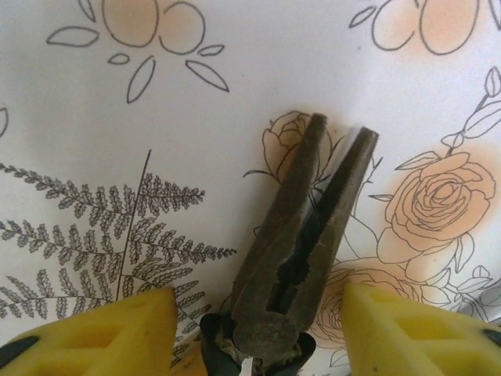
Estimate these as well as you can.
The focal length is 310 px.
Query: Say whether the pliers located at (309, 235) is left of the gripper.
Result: No.
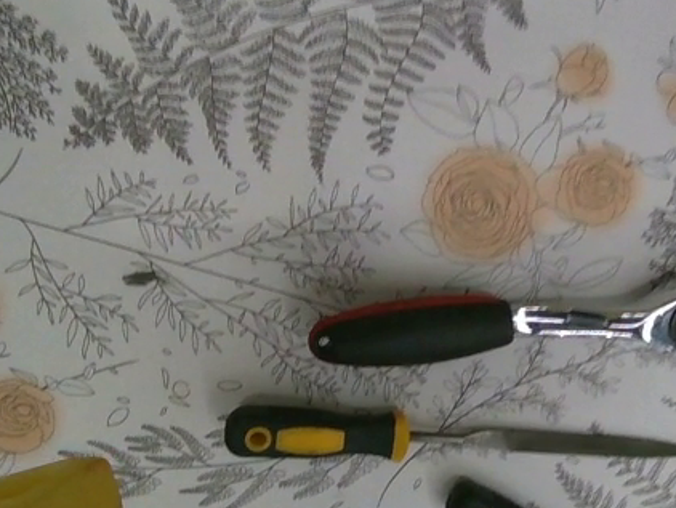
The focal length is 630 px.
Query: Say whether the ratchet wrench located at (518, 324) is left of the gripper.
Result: No.
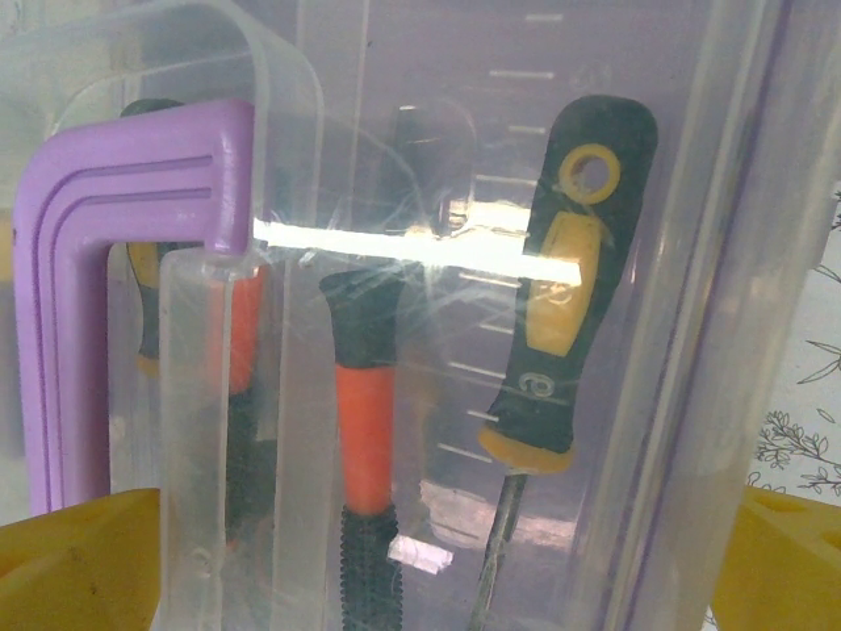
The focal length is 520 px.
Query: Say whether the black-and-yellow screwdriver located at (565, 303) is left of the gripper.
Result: No.
